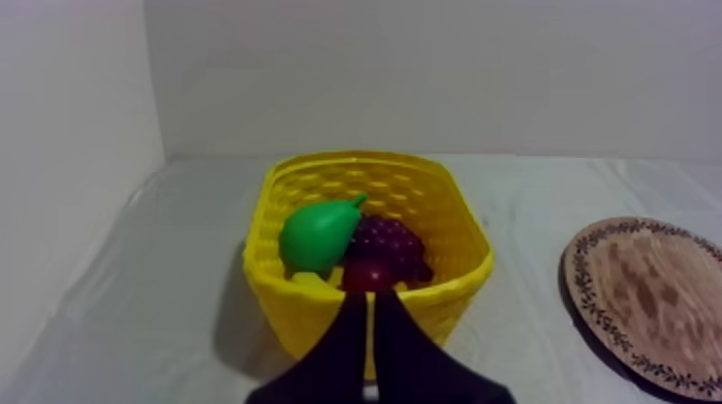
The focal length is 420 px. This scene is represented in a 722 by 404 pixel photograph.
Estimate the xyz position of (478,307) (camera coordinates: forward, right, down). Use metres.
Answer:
(0.383, 0.114, 0.098)

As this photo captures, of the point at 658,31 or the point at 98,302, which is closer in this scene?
the point at 98,302

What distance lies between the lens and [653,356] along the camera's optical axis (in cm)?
28.9

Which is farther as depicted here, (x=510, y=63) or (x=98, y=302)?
(x=510, y=63)

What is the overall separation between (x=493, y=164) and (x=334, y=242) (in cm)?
36.8

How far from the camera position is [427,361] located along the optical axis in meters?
0.08

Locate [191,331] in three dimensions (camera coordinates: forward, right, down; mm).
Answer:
(362, -162, 120)

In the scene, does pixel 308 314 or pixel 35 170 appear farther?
pixel 35 170

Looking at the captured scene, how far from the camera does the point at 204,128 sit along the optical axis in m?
0.67

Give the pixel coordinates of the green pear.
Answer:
(316,234)

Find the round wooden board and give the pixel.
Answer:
(645,301)

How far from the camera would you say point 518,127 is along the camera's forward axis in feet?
2.14

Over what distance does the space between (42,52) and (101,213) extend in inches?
9.25

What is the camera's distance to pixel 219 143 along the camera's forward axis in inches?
26.70

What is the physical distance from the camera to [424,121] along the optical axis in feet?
2.15

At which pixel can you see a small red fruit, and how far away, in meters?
(371,273), 0.378 meters

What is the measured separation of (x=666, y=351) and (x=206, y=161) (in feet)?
2.34

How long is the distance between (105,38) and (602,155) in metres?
0.84

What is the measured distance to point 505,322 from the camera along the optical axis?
14.31 inches

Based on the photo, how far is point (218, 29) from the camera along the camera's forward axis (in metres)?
0.59

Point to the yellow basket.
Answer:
[322,321]
